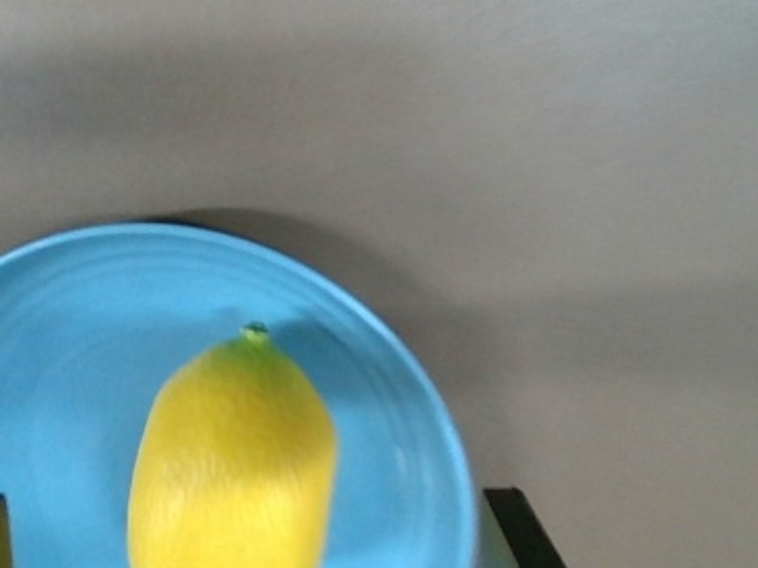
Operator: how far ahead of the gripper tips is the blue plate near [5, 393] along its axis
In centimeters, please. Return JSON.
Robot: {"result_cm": 10.5}
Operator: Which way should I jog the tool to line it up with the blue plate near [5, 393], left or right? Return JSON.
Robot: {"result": "left"}
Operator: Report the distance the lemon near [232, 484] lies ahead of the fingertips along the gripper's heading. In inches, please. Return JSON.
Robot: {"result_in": 1.7}
